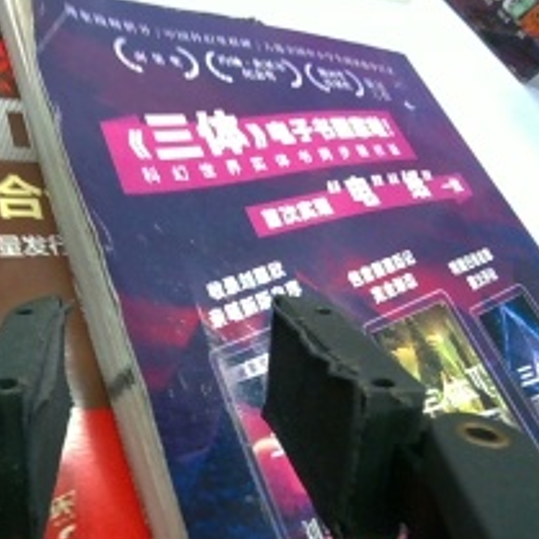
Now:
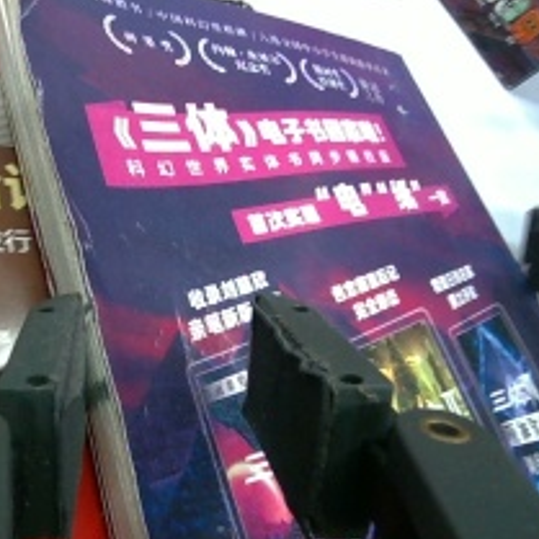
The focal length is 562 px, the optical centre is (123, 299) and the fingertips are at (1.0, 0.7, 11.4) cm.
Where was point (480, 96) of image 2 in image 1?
[494, 90]
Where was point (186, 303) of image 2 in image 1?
[206, 294]
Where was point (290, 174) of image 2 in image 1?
[301, 170]
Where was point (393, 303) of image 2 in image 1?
[411, 285]
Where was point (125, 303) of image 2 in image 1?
[146, 297]
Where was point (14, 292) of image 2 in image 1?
[60, 291]
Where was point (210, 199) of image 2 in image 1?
[224, 199]
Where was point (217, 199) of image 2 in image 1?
[231, 198]
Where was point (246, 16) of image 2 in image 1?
[249, 29]
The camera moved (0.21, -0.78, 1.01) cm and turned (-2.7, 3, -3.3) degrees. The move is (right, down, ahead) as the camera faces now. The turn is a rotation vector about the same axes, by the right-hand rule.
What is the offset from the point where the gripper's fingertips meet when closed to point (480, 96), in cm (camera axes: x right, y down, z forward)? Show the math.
Match in image 1: (494, 90)
Lens distortion: small
Corrected for the turn = (494, 90) rotated by (2.7, -3, 3.3) degrees = (471, 88)
Parallax in x = 471 − 480 = -9 px, too small to triangulate
Estimated depth ≈ 27.7 cm
Right of the camera ≈ 17.8 cm
Down from the camera ≈ -10.1 cm
Offset = (right, down, depth) − fingertips = (17.8, -10.1, 27.7) − (1.0, 0.7, 11.4) = (16.8, -10.8, 16.3) cm
Is that point where the fingertips would close? no
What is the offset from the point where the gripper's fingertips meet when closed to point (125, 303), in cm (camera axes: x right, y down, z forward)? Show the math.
Match in image 1: (146, 297)
Lens distortion: small
Corrected for the turn = (146, 297) rotated by (2.7, -3, 3.3) degrees = (117, 271)
Parallax in y = 271 − 303 = -32 px
Pixels from centre = 271 − 299 = -28 px
Depth = (focal length × move down − pixels from centre × move ahead) ÷ parallax = (562 × (-0.78) − (-28) × 1.01) ÷ (-32) = (-438.36 − (-28.28)) ÷ (-32) = -410.08 ÷ (-32) = 12.8 cm
Right of the camera = (x − centre x) × depth ÷ focal length = (125 − 123) × 12.8 ÷ 562 = 0.0 cm
Down from the camera = (y − centre y) × depth ÷ focal length = (303 − 299) × 12.8 ÷ 562 = 0.1 cm
Offset = (right, down, depth) − fingertips = (0.0, 0.1, 12.8) − (1.0, 0.7, 11.4) = (-1.0, -0.6, 1.4) cm
Is that point where the fingertips would close? no
